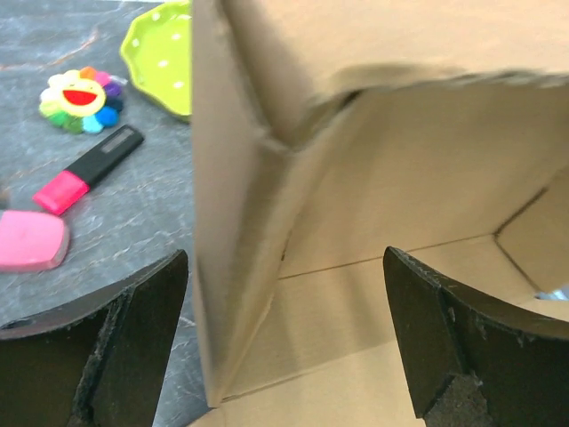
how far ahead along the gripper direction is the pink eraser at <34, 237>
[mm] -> 69 millimeters
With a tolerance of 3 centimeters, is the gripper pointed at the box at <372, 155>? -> no
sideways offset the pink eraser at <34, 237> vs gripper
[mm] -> left 187 millimeters
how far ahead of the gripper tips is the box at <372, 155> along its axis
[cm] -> 4.4 centimeters
